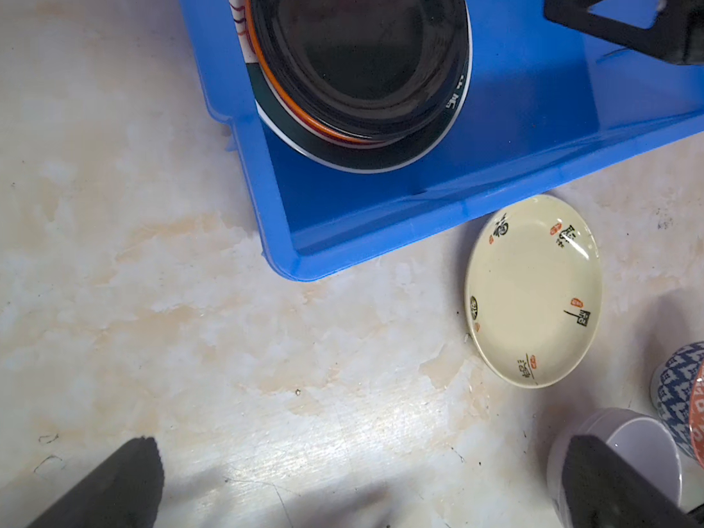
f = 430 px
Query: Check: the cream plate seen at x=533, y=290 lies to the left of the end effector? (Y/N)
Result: N.
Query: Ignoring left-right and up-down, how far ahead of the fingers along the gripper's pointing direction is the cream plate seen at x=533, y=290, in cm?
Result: I'd say 25.5 centimetres.
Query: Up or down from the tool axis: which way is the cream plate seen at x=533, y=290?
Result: You'd move down.
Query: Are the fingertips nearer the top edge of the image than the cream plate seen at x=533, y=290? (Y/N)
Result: N.
